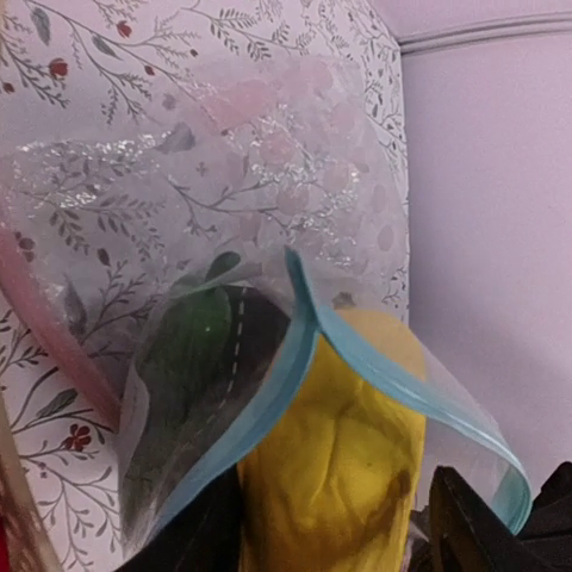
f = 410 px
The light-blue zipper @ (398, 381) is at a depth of 8.4 centimetres.
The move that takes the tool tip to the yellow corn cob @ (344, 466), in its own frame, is 0.2 centimetres right, 1.3 centimetres up and 0.3 centimetres back.
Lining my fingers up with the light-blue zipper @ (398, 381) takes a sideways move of 1.3 centimetres right.
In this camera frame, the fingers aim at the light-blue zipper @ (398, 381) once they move up.
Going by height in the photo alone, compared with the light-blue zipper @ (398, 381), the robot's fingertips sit lower.
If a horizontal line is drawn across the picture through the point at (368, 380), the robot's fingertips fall below it.
